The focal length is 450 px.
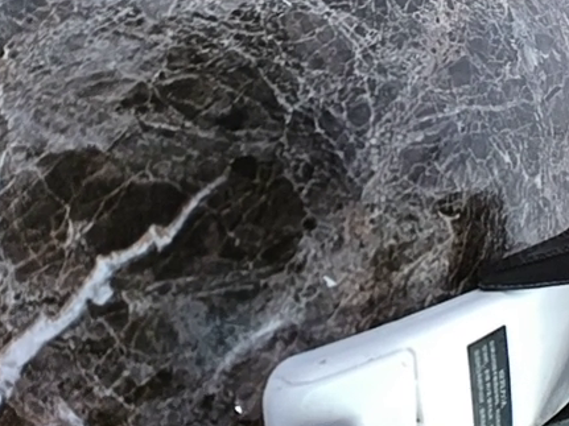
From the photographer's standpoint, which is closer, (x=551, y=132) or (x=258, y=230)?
(x=258, y=230)

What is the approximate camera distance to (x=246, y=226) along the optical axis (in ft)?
0.334

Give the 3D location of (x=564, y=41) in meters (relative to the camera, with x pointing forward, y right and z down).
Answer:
(0.172, 0.129, -0.080)

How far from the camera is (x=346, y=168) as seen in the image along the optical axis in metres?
0.114

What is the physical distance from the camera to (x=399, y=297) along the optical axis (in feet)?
0.389

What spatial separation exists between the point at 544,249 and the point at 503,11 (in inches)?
3.92

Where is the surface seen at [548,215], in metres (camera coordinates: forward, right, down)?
(0.153, 0.101, 0.001)

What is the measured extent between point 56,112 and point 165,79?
0.025m

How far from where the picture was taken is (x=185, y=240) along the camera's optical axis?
96mm

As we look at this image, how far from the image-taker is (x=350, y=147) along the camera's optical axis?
0.378ft

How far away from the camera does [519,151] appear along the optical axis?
0.482ft

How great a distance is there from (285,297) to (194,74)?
56 mm

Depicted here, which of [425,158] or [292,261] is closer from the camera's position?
[292,261]

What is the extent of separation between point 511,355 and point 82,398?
0.361 feet

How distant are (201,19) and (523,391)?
0.443ft

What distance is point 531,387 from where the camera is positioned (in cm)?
11.7

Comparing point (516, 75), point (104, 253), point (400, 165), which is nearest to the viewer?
point (104, 253)

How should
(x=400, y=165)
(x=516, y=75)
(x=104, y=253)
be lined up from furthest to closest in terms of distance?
(x=516, y=75), (x=400, y=165), (x=104, y=253)

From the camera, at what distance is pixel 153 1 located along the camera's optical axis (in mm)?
95

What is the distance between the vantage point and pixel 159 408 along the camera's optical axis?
9.0 centimetres

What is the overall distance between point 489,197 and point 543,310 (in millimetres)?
41

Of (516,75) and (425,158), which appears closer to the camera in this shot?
(425,158)

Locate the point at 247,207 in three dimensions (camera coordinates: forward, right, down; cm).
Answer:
(10.2, -0.8, -0.1)
